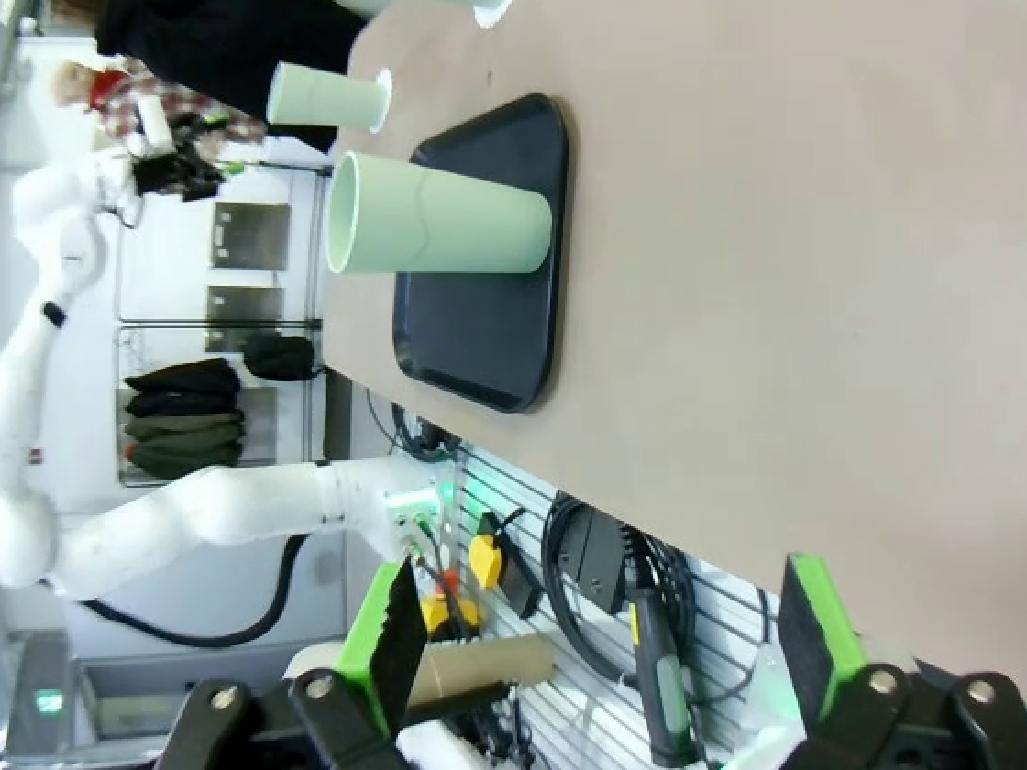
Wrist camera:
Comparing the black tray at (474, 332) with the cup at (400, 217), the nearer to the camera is the cup.
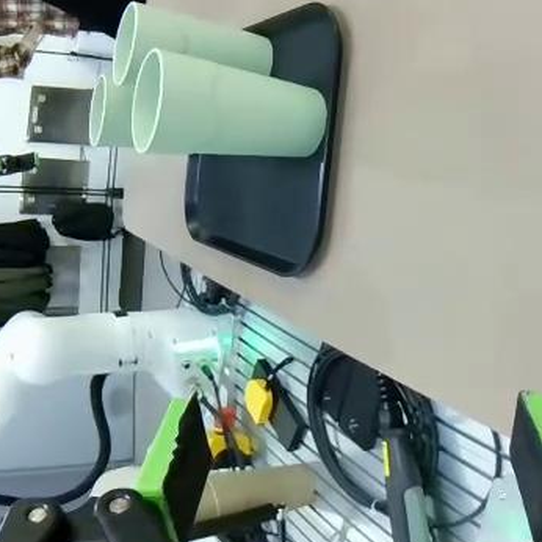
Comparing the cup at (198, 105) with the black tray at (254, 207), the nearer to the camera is the cup.
